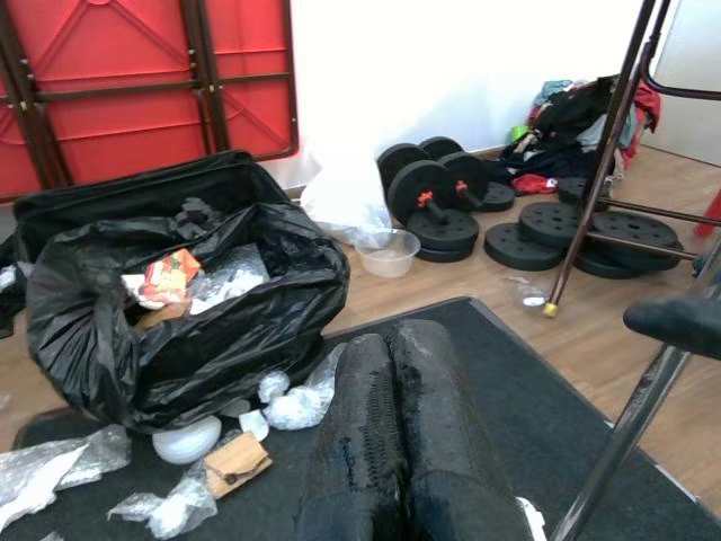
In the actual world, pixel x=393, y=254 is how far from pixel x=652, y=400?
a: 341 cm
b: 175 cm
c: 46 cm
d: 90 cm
d
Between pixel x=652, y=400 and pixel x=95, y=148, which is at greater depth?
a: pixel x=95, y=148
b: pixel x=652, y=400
a
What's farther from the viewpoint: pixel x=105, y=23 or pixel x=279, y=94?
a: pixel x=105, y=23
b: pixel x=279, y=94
b
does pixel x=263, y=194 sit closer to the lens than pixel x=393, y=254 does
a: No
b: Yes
b
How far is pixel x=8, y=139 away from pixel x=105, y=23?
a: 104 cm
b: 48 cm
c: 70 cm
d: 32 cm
d
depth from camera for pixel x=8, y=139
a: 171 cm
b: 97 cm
b
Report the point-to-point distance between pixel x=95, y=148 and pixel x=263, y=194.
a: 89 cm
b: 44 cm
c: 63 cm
b
